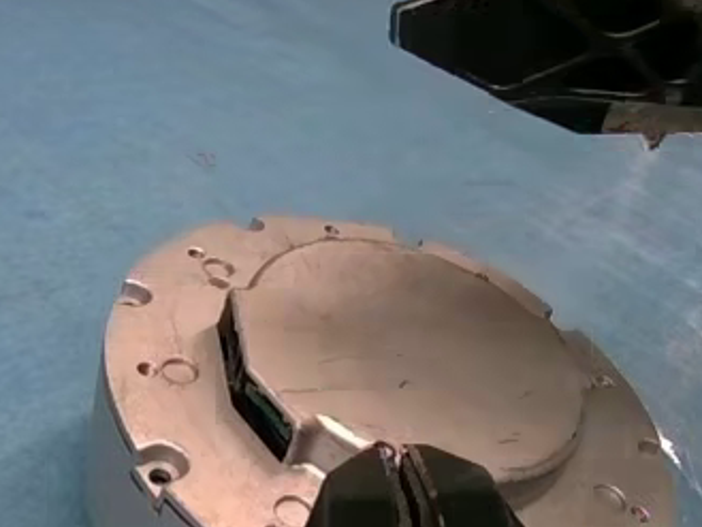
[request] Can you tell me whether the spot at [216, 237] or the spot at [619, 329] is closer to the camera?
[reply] the spot at [216, 237]
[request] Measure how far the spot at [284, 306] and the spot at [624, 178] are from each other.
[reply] about 28.5 centimetres
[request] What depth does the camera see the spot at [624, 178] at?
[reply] about 38.2 centimetres
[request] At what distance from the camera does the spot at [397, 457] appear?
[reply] about 10.7 centimetres
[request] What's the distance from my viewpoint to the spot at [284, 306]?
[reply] about 13.2 centimetres
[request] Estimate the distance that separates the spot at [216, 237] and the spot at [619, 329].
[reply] about 15.7 centimetres
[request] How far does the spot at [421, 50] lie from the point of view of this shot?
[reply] about 12.2 centimetres
